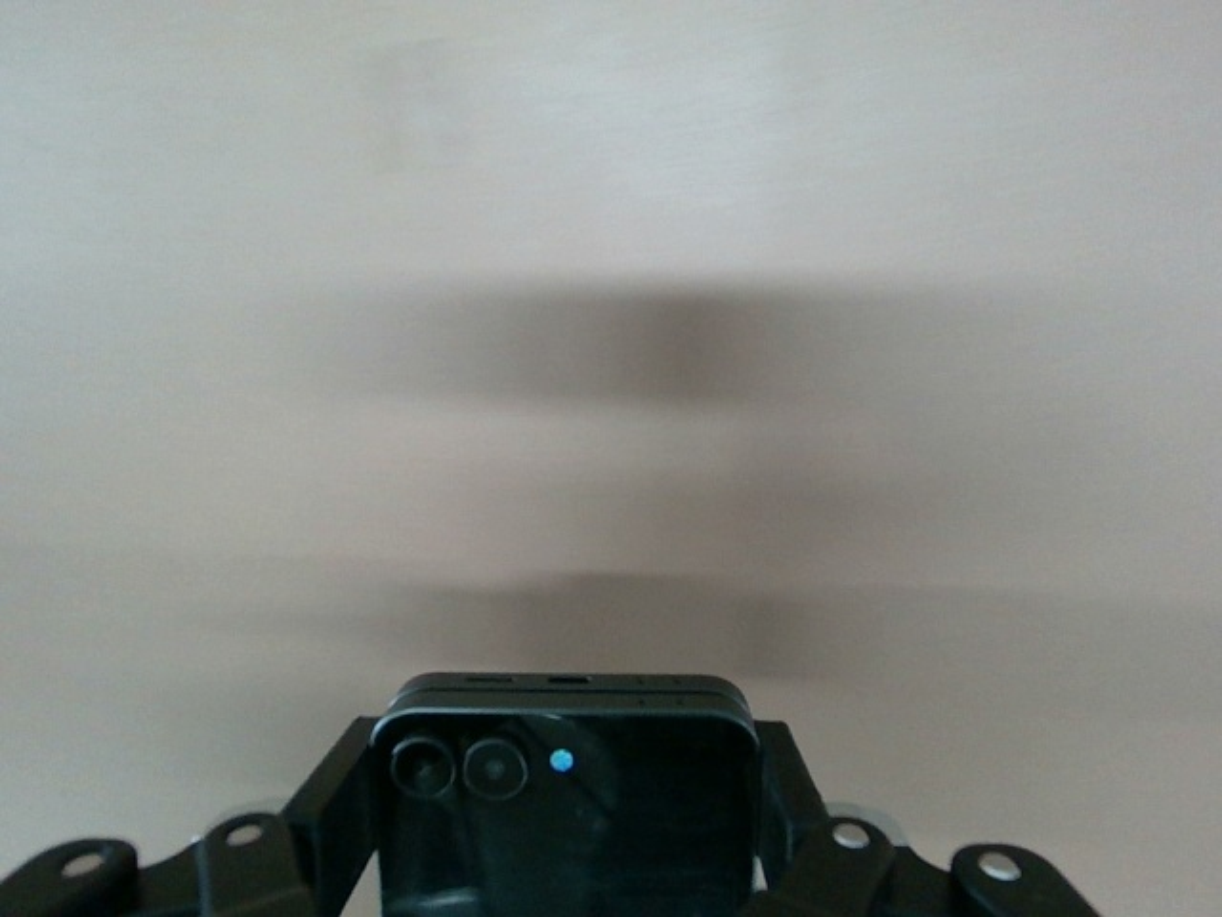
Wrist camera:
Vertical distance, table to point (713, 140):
0.0 centimetres
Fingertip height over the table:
6.4 centimetres
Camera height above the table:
19.9 centimetres
